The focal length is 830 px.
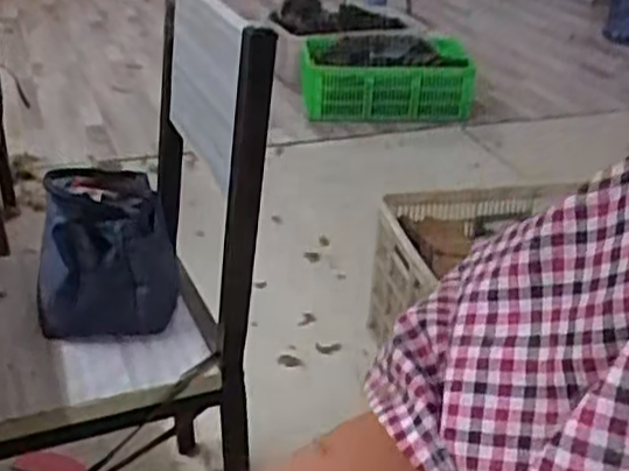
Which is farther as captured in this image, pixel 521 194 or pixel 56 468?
pixel 521 194

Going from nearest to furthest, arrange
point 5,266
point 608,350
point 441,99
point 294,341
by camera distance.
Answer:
point 608,350 < point 5,266 < point 294,341 < point 441,99

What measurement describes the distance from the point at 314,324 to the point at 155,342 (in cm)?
76.0

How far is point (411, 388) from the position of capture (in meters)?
0.354

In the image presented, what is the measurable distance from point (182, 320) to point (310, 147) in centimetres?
157.7

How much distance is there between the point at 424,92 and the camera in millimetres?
2785

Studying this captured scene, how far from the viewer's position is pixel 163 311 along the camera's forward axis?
104.7 centimetres

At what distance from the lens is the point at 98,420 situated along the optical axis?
94.8 cm

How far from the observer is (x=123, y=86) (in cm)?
282.2

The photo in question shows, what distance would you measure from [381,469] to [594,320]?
113 millimetres

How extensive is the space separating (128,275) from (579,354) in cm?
81.4

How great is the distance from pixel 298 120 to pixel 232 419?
1758 mm

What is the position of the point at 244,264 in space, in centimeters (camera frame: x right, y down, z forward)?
(-7.9, 3.2, 93.6)

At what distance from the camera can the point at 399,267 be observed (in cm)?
147.5

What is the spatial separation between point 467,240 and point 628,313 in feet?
4.809

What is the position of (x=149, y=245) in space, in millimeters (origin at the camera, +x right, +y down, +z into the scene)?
(-212, 13, 1060)

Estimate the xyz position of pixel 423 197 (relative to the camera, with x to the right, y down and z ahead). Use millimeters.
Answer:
(216, -76, 1669)

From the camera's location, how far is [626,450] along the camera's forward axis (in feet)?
0.781

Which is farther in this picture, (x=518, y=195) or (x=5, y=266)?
(x=518, y=195)

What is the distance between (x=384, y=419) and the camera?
35.8 cm

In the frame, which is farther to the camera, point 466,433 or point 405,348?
point 405,348

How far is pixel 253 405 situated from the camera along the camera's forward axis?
1.679 meters

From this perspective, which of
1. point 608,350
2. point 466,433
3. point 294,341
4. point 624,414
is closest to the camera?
point 624,414
